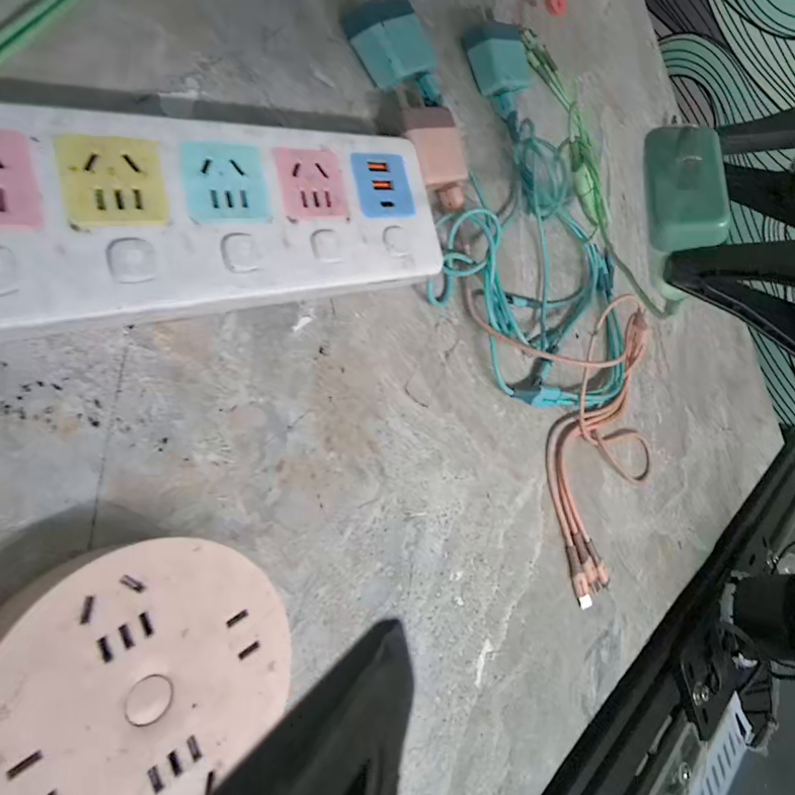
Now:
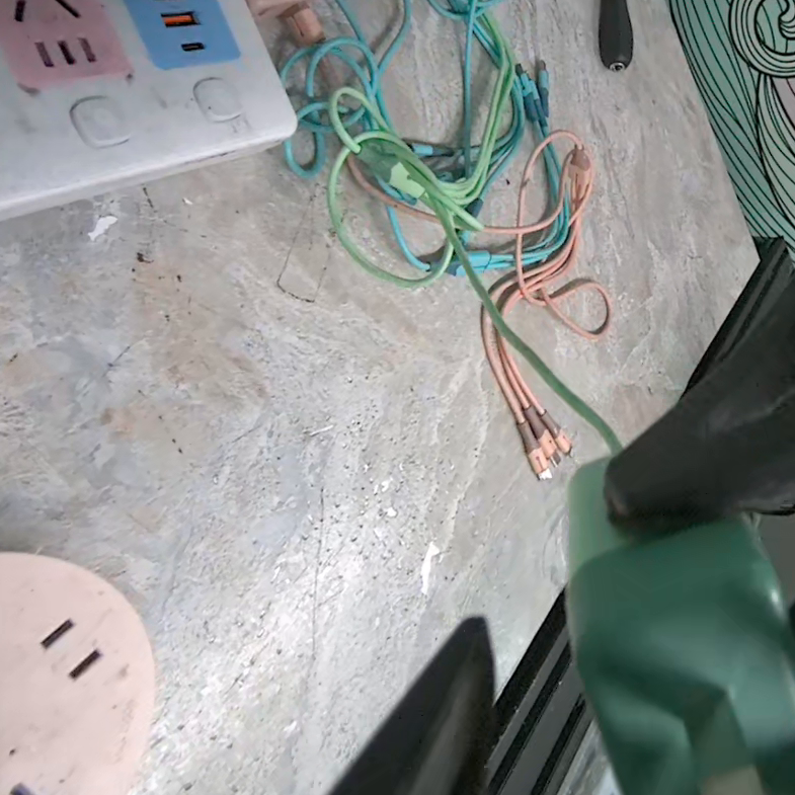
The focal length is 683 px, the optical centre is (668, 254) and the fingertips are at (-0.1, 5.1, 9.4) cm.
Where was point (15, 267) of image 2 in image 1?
[246, 343]
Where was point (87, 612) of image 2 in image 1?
[258, 607]
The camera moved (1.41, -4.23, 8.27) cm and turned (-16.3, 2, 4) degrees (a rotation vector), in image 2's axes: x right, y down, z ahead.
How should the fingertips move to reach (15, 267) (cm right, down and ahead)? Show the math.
Match in image 1: (246, 343)
Lens distortion: small
Without the rotation = (246, 343) rotated by (16.3, -2, -4) degrees = (214, 178)
Disparity in x = 214 − 15 = 199 px
Pixels from centre = 214 − 668 = -454 px
Depth = (focal length × move right − pixels from centre × move ahead) ÷ disparity = (683 × 1.41 − (-454) × 8.27) ÷ 199 = (963.03 − (-3754.58)) ÷ 199 = 4717.61 ÷ 199 = 23.7 cm
Right of the camera = (x − centre x) × depth ÷ focal length = (15 − 668) × 23.7 ÷ 683 = -22.7 cm
Down from the camera = (y − centre y) × depth ÷ focal length = (267 − 254) × 23.7 ÷ 683 = 0.5 cm
Offset = (right, down, depth) − fingertips = (-22.7, 0.5, 23.7) − (-0.1, 5.1, 9.4) = (-22.6, -4.6, 14.3) cm
Is that point where the fingertips would close? no
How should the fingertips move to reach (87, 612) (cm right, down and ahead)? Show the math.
Match in image 1: (258, 607)
Lens distortion: small
Without the rotation = (258, 607) rotated by (16.3, -2, -4) degrees = (286, 417)
Disparity in x = 286 − 87 = 199 px
Pixels from centre = 286 − 668 = -382 px
Depth = (focal length × move right − pixels from centre × move ahead) ÷ disparity = (683 × 1.41 − (-382) × 8.27) ÷ 199 = (963.03 − (-3159.14)) ÷ 199 = 4122.17 ÷ 199 = 20.7 cm
Right of the camera ≈ -17.7 cm
Down from the camera ≈ 10.1 cm
Offset = (right, down, depth) − fingertips = (-17.7, 10.1, 20.7) − (-0.1, 5.1, 9.4) = (-17.6, 5.0, 11.3) cm
Is that point where the fingertips would close? no
